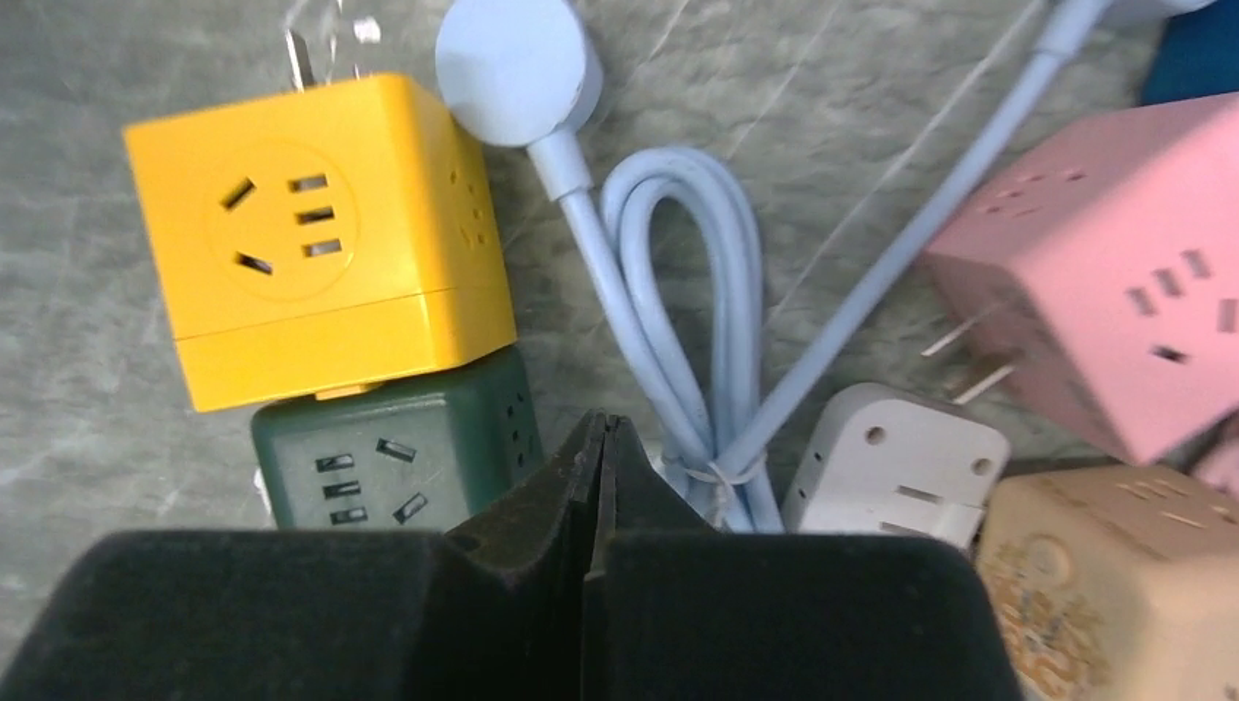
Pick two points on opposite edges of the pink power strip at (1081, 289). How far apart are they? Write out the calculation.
True size: about 8.3 cm
Opposite edges: (1081, 120), (1081, 437)
Size in pixels = 437 - 120 = 317 px
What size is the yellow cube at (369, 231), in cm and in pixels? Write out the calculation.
True size: about 7.4 cm
Opposite edges: (160, 275), (492, 206)
Size in pixels = sqrt((492 - 160)^2 + (275 - 206)^2) = 339 px
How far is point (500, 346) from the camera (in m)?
0.160
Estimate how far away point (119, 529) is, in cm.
20.8
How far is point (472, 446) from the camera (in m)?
0.142
